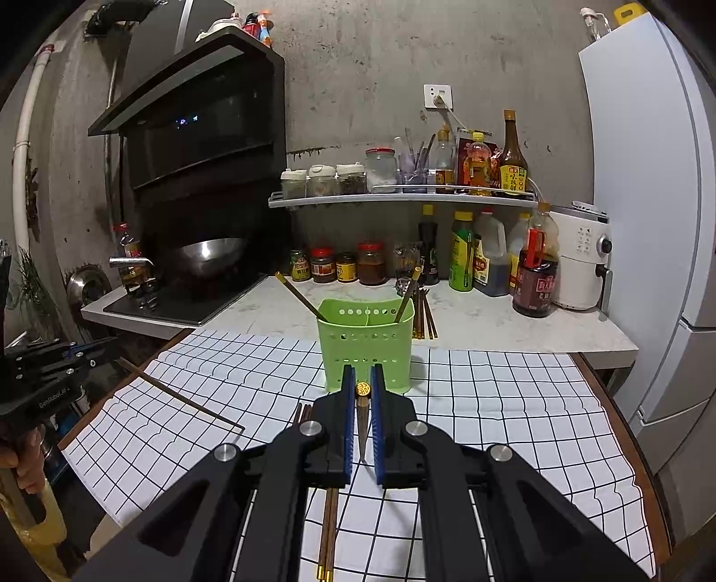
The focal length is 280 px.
Input: Out of pixel (458, 360) and pixel (235, 165), which is closer in? Tell me briefly.
Output: Pixel (458, 360) is the nearer one.
Input: Is pixel (564, 406) more distant from the camera than 66 centimeters? Return a boolean.
Output: false
Input: Looking at this photo, what's the depth of pixel (433, 284) in centimeters? Tell me briefly.
Output: Pixel (433, 284) sits about 86.6 centimeters away.
